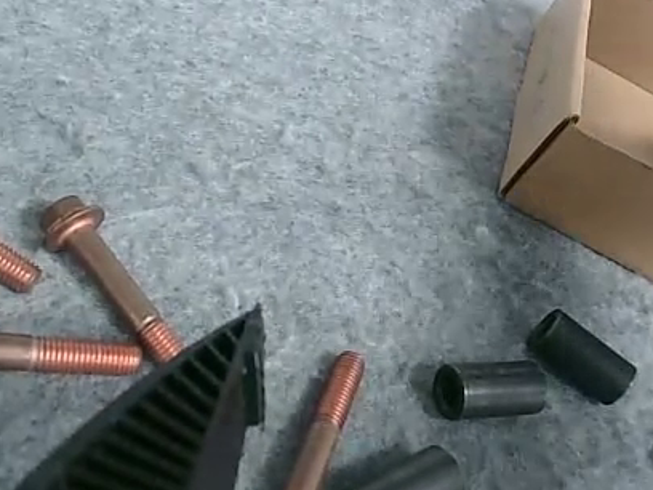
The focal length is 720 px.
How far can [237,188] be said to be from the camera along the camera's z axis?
261mm

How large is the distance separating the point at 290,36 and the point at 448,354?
0.163 meters

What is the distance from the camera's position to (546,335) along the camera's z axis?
0.260 m

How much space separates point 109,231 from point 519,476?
153mm

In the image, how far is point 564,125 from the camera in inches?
10.90

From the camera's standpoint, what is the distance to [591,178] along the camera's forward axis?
283 millimetres

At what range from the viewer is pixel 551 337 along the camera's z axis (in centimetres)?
25.9

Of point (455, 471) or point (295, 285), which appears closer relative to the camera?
point (455, 471)

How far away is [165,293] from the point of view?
0.739 ft

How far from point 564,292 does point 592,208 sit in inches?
1.39

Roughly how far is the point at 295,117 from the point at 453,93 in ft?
0.303

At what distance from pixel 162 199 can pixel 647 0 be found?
279mm

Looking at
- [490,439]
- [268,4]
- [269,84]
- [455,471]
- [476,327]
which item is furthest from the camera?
[268,4]

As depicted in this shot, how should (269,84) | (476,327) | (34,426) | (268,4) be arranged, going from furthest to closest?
(268,4)
(269,84)
(476,327)
(34,426)

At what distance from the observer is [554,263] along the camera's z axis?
0.301 m

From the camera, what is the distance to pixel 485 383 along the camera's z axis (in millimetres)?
232

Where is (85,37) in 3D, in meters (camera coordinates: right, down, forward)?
(-0.094, -0.081, 0.278)

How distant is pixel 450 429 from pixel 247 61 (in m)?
0.171

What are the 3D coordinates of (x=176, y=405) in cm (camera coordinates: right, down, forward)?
(-2.2, 2.3, 10.6)

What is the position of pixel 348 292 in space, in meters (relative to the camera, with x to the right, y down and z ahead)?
(0.008, 0.016, 0.252)

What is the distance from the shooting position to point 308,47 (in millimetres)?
327

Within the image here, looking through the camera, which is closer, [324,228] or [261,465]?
[261,465]

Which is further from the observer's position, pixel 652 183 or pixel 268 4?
pixel 268 4
